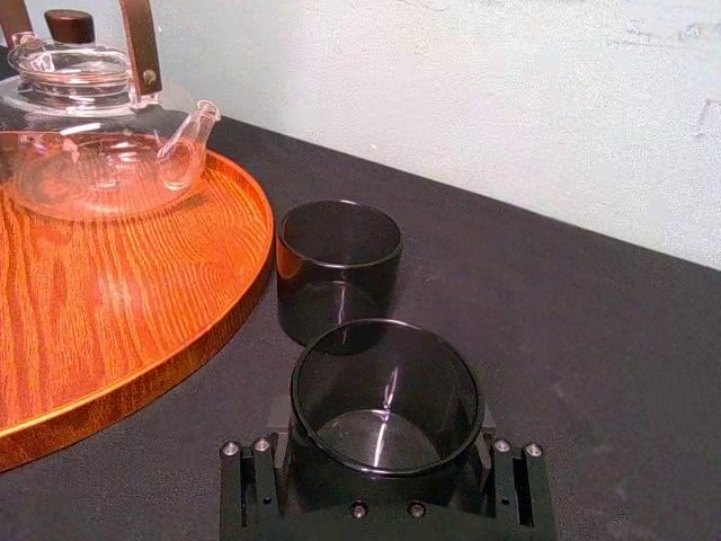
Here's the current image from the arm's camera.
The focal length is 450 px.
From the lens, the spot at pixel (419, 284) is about 11.5 inches away.
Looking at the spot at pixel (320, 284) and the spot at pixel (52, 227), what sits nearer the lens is the spot at pixel (320, 284).
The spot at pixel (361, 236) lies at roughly 10.2 inches from the camera.
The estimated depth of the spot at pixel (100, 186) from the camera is 11.1 inches.
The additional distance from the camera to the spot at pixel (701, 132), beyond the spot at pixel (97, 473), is 5.9 inches.
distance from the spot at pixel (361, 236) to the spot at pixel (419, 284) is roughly 2.3 inches
